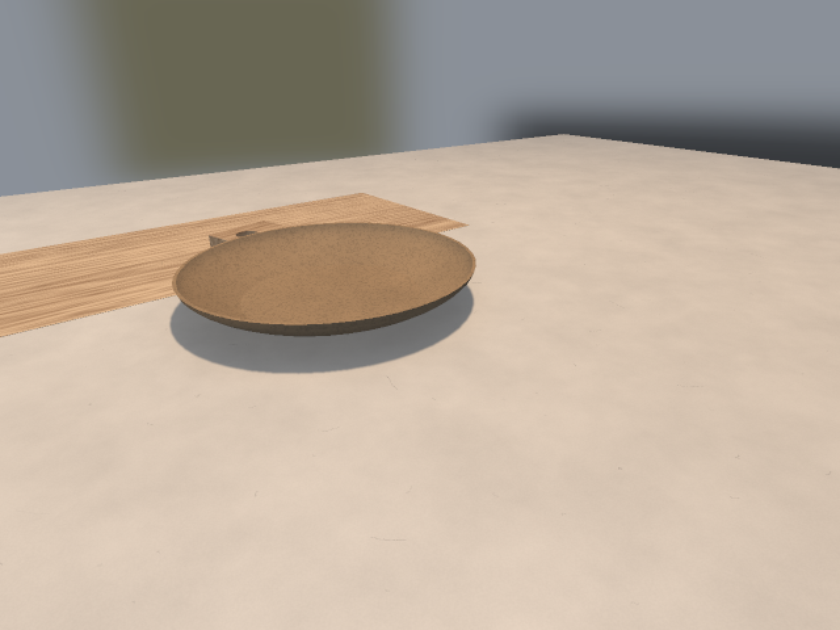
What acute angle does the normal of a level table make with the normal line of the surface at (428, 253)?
about 32 degrees

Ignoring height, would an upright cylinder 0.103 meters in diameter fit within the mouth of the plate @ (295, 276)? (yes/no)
yes

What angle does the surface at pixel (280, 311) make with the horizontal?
about 0 degrees

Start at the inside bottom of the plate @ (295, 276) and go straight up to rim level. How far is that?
about 0.027 meters

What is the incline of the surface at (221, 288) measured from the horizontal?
about 26 degrees

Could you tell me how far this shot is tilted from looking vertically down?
about 65 degrees

